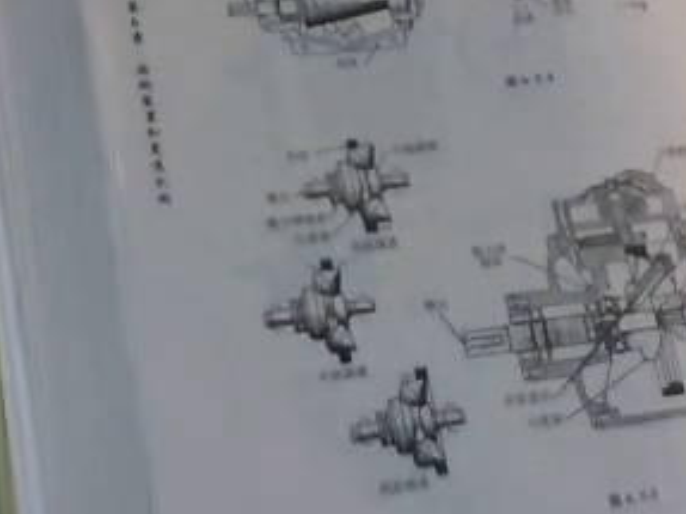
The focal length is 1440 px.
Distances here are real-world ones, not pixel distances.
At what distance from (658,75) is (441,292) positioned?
0.10m

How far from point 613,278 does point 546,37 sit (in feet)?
0.22

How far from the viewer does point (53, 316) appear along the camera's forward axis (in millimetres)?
323

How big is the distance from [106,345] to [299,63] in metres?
0.09

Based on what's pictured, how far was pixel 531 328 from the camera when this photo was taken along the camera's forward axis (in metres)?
0.35

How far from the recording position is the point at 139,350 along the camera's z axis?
1.056 feet

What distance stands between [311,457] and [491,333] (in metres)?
0.05

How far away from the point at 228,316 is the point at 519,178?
85 mm

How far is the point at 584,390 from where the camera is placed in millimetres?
347

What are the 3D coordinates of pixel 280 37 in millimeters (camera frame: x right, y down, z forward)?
(-15, -55, 359)

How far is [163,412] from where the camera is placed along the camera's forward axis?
12.52 inches

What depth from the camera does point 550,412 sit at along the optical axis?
343 mm

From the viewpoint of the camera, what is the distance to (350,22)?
1.199 feet

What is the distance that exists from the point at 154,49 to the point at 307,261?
0.07 m

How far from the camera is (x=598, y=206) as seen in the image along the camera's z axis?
14.43 inches

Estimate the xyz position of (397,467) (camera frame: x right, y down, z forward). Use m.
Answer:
(0.012, 0.048, 0.328)

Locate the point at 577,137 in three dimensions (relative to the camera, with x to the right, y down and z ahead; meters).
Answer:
(0.060, -0.031, 0.374)

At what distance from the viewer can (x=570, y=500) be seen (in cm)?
33.7
